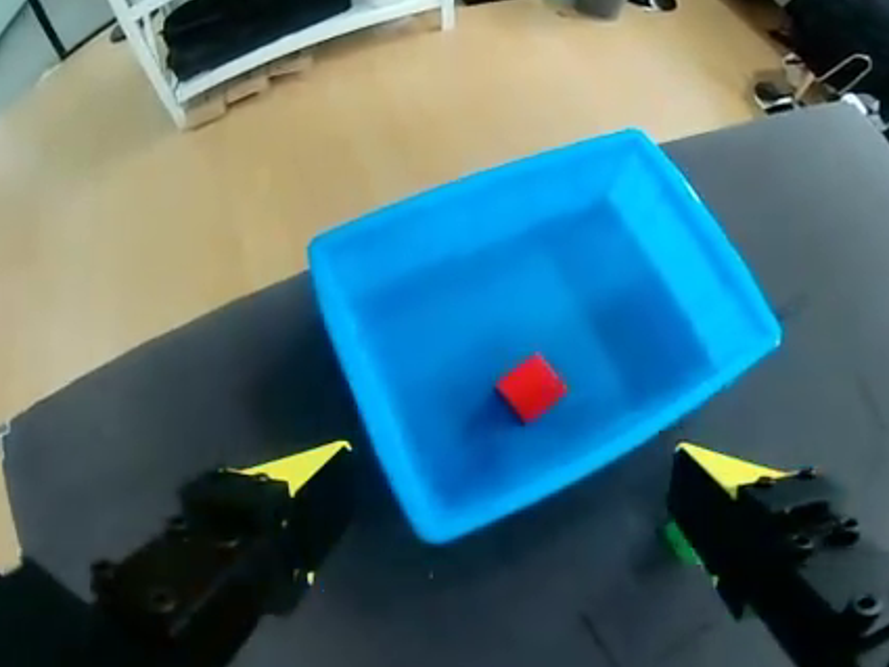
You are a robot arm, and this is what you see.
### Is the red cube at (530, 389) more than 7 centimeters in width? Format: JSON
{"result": false}

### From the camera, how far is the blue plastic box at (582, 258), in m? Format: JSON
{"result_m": 0.308}

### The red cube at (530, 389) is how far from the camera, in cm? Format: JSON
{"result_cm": 23.8}

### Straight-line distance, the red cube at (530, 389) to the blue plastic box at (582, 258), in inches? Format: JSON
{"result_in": 4.4}

